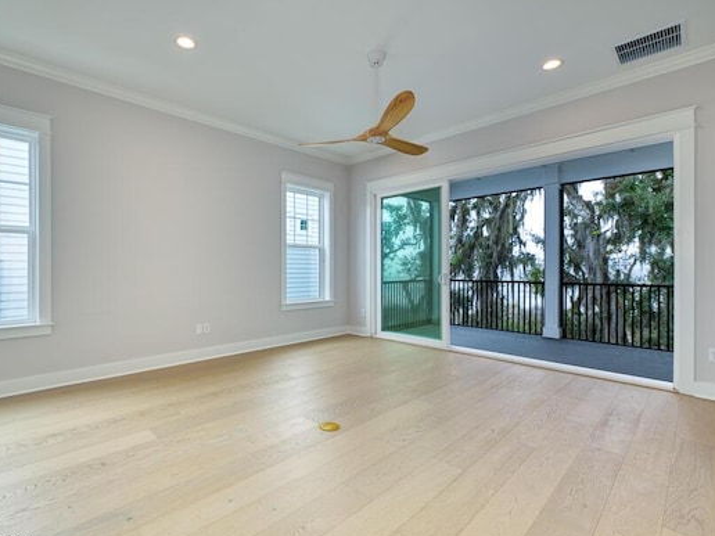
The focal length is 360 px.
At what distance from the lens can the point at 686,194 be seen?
3349 millimetres

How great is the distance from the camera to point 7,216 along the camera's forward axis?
2808 millimetres

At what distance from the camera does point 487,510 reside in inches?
65.5

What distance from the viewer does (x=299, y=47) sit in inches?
115

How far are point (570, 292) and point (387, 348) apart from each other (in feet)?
11.4

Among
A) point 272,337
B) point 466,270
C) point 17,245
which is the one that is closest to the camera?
point 17,245

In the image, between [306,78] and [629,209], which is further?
[629,209]

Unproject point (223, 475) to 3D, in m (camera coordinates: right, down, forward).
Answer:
(-0.70, 1.07, 1.80)

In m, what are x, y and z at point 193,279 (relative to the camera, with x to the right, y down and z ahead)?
(-1.89, 0.13, 3.98)

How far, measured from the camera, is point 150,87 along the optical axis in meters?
3.40

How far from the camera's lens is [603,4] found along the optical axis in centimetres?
263

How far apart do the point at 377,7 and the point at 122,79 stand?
8.01 ft

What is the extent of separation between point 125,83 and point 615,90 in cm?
462

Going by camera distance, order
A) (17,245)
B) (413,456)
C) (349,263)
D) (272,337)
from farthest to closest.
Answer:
(349,263)
(272,337)
(17,245)
(413,456)

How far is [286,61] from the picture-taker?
310 cm

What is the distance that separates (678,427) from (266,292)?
4.01m

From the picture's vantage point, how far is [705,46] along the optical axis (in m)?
3.19

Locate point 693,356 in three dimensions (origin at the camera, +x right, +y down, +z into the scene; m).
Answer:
(2.77, 0.74, 3.33)

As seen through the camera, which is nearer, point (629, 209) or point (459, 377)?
point (459, 377)

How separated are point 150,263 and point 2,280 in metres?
1.18

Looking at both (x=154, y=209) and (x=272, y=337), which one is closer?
(x=154, y=209)

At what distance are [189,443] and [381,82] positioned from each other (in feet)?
11.1

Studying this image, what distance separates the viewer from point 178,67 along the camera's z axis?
10.1 feet
